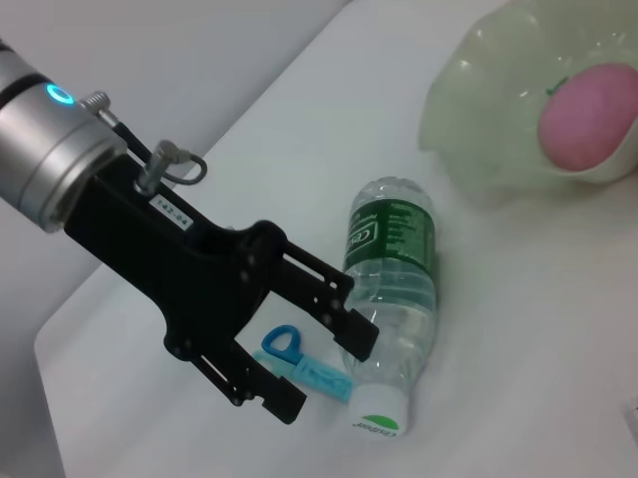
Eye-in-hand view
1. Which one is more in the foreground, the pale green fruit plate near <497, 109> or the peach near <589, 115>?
The peach
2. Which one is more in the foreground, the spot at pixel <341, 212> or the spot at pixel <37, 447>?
The spot at pixel <341, 212>
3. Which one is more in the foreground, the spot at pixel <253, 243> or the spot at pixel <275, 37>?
The spot at pixel <253, 243>
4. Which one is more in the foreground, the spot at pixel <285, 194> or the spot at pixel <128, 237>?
The spot at pixel <128, 237>
